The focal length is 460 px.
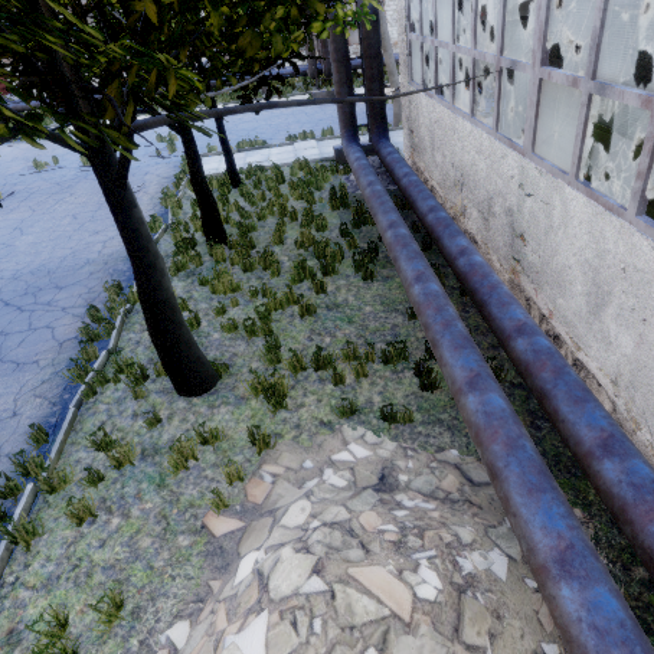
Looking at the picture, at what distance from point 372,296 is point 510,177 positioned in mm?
3476

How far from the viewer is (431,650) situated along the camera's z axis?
11.7ft

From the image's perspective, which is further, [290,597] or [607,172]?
[607,172]

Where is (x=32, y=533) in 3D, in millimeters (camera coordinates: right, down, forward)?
(-3656, 2609, 6267)

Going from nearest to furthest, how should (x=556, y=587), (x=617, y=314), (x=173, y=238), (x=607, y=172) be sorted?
(x=556, y=587) → (x=617, y=314) → (x=607, y=172) → (x=173, y=238)

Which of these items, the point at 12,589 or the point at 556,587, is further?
the point at 12,589

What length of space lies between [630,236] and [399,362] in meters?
3.93

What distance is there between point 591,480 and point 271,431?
433 cm

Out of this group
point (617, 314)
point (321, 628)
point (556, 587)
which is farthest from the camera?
point (617, 314)

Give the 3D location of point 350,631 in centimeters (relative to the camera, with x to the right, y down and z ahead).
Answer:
(21, 246, 369)

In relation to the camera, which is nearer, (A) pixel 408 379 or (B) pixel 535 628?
(B) pixel 535 628

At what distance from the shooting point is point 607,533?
4.81 meters

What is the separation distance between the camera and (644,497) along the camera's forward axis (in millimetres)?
3784

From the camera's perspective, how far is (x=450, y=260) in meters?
8.12

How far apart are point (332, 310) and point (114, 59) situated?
6158mm

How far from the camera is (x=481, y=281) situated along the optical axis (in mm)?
7052

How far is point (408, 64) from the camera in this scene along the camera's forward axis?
43.9 ft

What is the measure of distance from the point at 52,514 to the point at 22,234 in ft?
39.0

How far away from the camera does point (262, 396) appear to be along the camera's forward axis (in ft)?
25.0

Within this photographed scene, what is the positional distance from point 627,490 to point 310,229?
30.6 ft

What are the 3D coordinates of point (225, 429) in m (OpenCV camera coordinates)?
(-1.48, 1.55, 7.15)

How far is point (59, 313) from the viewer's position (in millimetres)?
10912

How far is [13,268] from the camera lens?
43.6 ft
